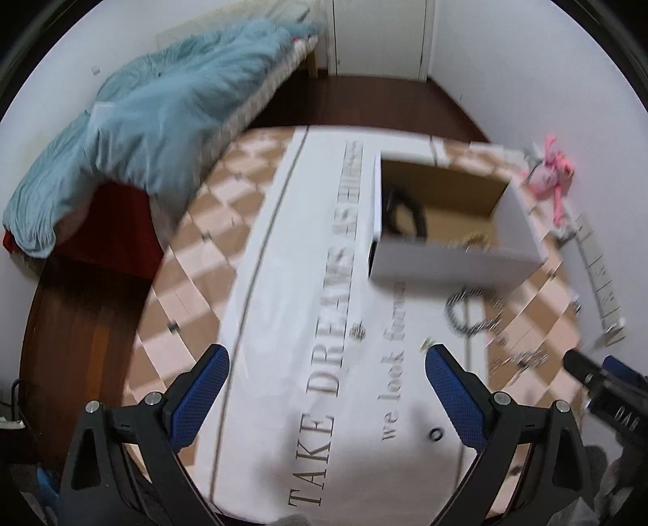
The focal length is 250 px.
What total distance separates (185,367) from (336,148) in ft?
1.227

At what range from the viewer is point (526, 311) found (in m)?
0.220

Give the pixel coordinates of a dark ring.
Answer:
(436, 436)

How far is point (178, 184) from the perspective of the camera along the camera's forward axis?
32.5 cm

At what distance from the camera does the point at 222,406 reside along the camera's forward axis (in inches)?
7.62

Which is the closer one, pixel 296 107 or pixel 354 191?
pixel 354 191

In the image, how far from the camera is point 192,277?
10.31 inches

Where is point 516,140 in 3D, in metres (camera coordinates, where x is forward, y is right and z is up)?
(0.779, 0.898, 0.635)

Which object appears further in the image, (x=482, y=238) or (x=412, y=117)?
(x=412, y=117)

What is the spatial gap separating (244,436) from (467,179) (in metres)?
0.360

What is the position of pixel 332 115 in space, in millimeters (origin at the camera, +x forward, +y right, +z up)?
(1286, 39, 971)

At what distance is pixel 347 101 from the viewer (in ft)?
4.584

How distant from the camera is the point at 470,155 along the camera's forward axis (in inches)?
14.16

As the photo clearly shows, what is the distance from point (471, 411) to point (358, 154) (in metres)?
0.377

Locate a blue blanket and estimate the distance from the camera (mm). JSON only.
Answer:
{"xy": [142, 134], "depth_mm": 264}

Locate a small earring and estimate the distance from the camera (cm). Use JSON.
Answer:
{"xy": [357, 332], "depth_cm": 22.5}

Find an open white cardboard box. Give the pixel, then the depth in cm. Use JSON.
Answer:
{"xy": [454, 265], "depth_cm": 20.7}

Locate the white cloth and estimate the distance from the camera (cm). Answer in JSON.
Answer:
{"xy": [284, 364], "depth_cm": 21.3}

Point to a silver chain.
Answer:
(466, 308)

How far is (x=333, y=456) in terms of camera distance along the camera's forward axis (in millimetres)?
171

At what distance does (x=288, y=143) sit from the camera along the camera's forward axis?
0.383 metres

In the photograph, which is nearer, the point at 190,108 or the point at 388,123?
the point at 190,108
